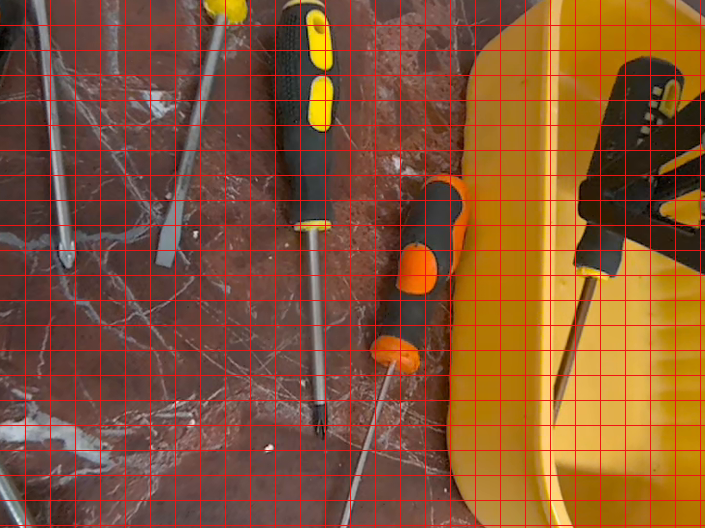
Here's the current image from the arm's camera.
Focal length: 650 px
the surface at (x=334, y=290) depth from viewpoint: 0.261 meters.
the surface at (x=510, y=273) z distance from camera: 0.252 meters.
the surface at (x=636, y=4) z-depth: 0.311 meters.
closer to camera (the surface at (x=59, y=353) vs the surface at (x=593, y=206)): The surface at (x=59, y=353).
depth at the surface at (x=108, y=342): 0.210 meters.
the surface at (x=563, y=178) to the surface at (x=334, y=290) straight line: 0.155 meters.
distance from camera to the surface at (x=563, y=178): 0.348 meters.
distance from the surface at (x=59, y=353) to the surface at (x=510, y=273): 0.162 meters.
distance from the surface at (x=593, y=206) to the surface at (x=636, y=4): 0.102 meters.
